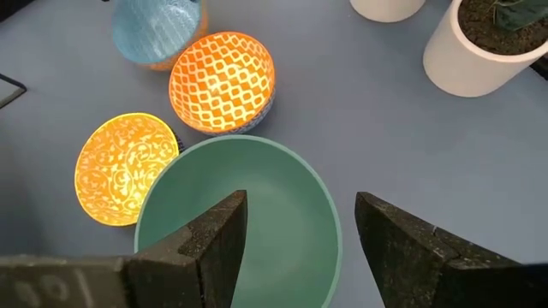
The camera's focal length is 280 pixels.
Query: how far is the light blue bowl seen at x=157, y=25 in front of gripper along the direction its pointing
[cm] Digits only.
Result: 30.2
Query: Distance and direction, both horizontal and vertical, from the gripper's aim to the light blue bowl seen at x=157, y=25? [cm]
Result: left by 16.9, up by 9.1
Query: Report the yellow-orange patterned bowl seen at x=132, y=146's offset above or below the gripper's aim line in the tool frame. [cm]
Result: down by 5.1
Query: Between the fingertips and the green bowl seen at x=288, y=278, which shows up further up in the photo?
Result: the fingertips
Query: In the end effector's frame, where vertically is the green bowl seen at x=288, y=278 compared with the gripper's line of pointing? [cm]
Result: down by 11.9
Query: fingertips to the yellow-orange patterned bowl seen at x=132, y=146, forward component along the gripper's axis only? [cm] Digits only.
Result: 21.8
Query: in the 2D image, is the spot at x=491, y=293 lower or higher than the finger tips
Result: lower
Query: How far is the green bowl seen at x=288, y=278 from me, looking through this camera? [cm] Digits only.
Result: 22.6
